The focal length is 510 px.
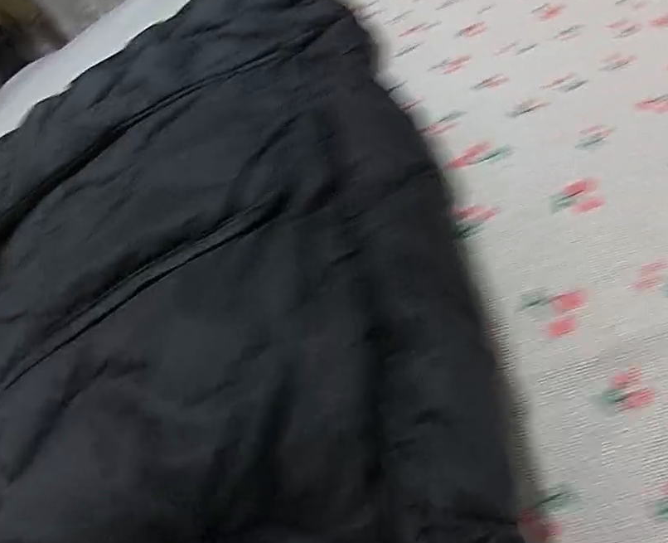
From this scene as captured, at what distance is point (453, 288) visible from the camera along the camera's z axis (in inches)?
5.65

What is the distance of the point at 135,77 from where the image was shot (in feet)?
1.121

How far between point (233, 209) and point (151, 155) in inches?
4.08

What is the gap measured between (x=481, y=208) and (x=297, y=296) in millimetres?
72

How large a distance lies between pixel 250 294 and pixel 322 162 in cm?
6.2

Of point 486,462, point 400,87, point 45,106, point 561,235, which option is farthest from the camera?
point 45,106

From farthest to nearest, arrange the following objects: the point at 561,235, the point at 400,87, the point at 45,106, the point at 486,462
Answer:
the point at 45,106 > the point at 400,87 > the point at 561,235 > the point at 486,462

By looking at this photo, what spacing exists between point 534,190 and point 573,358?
0.219 ft

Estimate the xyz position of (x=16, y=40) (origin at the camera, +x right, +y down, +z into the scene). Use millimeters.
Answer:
(-1468, -1221, 1943)

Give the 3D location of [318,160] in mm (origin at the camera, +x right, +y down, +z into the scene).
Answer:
(-6, -43, 194)

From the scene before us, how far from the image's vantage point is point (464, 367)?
0.410 feet

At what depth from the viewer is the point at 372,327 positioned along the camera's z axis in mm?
140

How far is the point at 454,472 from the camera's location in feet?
0.356

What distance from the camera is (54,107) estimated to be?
15.19 inches

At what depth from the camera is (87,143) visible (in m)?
0.322

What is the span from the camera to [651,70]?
0.186 m

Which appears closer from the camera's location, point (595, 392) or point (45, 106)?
point (595, 392)

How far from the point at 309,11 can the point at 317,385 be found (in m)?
0.263

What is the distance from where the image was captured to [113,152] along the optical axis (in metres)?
0.293

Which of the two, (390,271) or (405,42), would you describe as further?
(405,42)

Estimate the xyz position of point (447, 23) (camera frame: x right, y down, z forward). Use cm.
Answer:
(6.4, -15.3, 27.9)

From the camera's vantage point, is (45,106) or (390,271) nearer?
(390,271)

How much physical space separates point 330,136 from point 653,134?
12.5 cm
